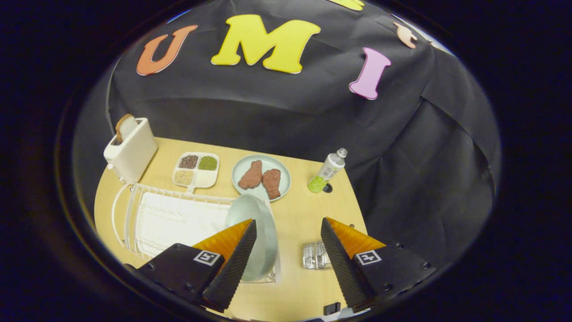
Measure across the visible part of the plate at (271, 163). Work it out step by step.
Physical size ≈ 21.4 cm
Opposite edges: (232, 169), (290, 184)
Size in the image = sqrt((290 - 232)^2 + (184 - 169)^2) = 60 px
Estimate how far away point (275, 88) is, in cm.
47.1
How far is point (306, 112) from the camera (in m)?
0.57
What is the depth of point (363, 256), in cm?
6.3
